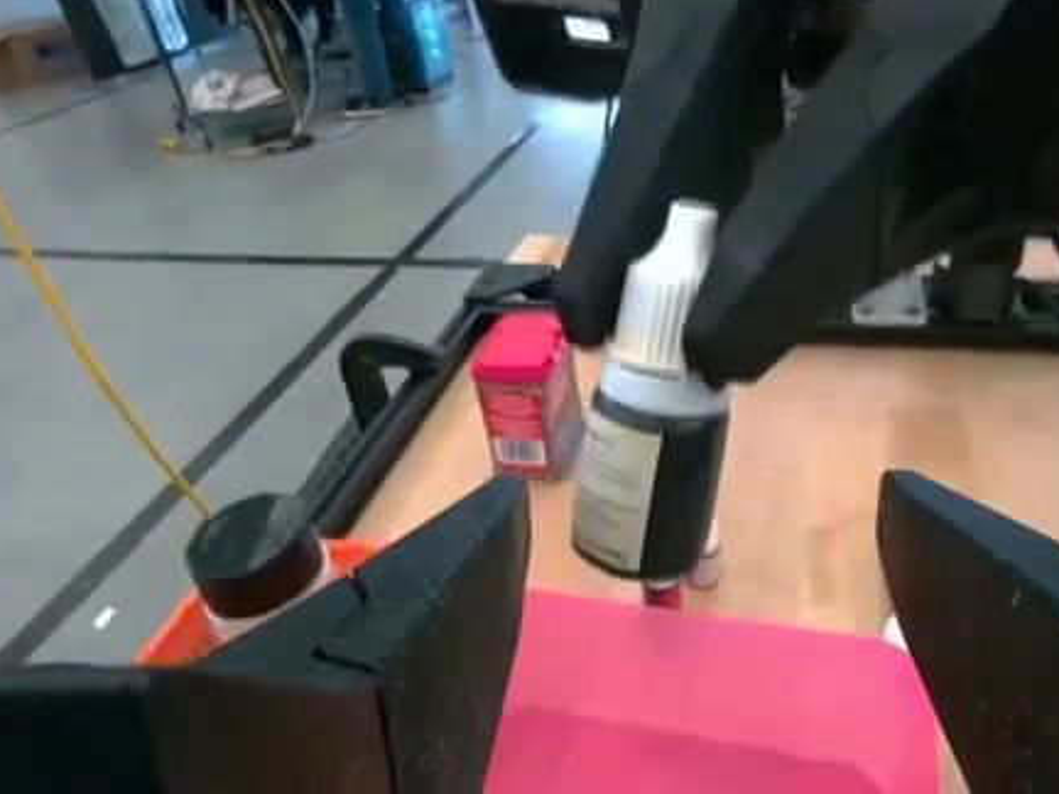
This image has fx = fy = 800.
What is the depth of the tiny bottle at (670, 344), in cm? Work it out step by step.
Physical size ≈ 5.1 cm
Endpoints: (630, 576), (695, 202)
Size in pixels = sqrt((695 - 630)^2 + (576 - 202)^2) = 380 px
Depth = focal length * physical size / size in pixels = 800 * 5.1 / 380 = 10.7 cm
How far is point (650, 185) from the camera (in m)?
0.105
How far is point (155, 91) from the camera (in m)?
5.070
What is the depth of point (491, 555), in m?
0.085
